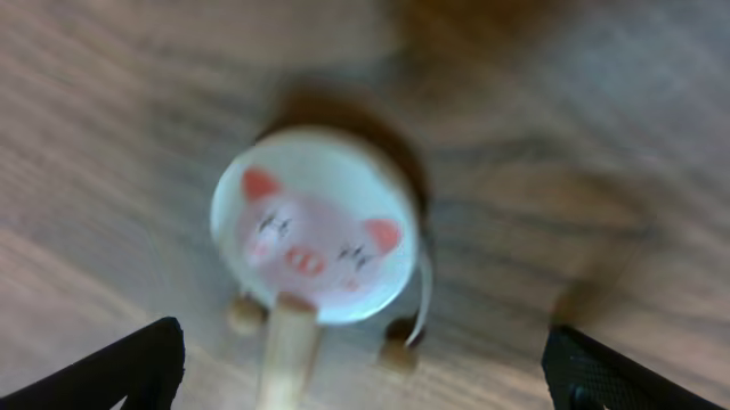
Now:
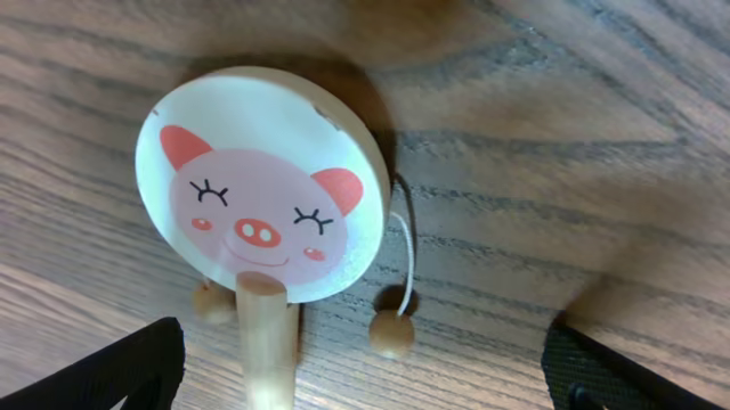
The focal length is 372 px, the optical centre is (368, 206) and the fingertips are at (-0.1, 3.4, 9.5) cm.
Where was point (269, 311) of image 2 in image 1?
[299, 329]
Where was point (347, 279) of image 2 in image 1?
[371, 308]
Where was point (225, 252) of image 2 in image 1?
[272, 273]
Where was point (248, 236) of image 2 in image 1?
[295, 262]
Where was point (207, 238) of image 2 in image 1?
[258, 260]
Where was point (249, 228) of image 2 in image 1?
[298, 256]
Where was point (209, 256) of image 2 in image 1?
[256, 275]
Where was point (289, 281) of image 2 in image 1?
[321, 305]
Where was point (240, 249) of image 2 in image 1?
[285, 273]
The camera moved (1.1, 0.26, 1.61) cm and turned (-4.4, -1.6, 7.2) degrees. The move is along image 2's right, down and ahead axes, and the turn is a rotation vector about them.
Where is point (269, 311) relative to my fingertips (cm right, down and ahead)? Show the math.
In image 1: (299, 329)
Lens distortion: small
Corrected for the turn = (299, 329) rotated by (4.4, 1.6, -7.2) degrees = (325, 304)
Parallax in x = 325 - 269 = 56 px
Pixels from centre = 325 - 368 = -43 px
Depth = (focal length * move right - pixels from centre * move ahead) / parallax = (372 * 1.1 - (-43) * 1.61) / 56 = (409.2 - (-69.23)) / 56 = 478.43 / 56 = 8.5 cm
Right of the camera = (x - centre x) * depth / focal length = (269 - 368) * 8.5 / 372 = -2.3 cm
Down from the camera = (y - centre y) * depth / focal length = (311 - 206) * 8.5 / 372 = 2.4 cm
Offset = (right, down, depth) - fingertips = (-2.3, 2.4, 8.5) - (-0.1, 3.4, 9.5) = (-2.2, -1.0, -1.0) cm
Is that point where the fingertips would close? maybe
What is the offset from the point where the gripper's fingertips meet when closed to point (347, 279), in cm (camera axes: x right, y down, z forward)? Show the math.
In image 1: (371, 308)
Lens distortion: small
Corrected for the turn = (371, 308) rotated by (4.4, 1.6, -7.2) degrees = (392, 276)
Parallax in x = 392 - 347 = 45 px
Pixels from centre = 392 - 368 = 24 px
Depth = (focal length * move right - pixels from centre * move ahead) / parallax = (372 * 1.1 - 24 * 1.61) / 45 = (409.2 - 38.64) / 45 = 370.56 / 45 = 8.2 cm
Right of the camera = (x - centre x) * depth / focal length = (347 - 368) * 8.2 / 372 = -0.5 cm
Down from the camera = (y - centre y) * depth / focal length = (279 - 206) * 8.2 / 372 = 1.6 cm
Offset = (right, down, depth) - fingertips = (-0.5, 1.6, 8.2) - (-0.1, 3.4, 9.5) = (-0.4, -1.8, -1.3) cm
Is that point where the fingertips would close? no
